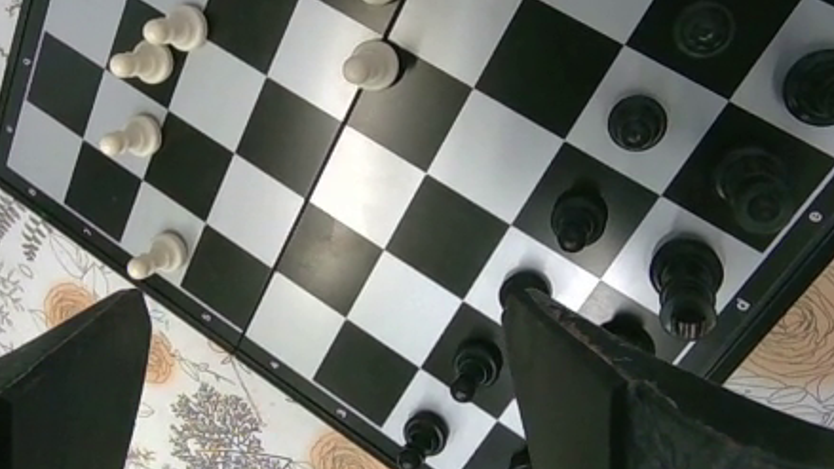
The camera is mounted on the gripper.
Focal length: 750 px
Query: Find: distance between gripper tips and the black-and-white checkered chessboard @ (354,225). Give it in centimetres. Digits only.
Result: 11.1
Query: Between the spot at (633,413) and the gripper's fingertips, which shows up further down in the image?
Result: the spot at (633,413)
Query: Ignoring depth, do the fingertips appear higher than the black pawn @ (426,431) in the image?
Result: yes
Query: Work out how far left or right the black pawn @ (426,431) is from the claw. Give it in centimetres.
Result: 3.6 to the right
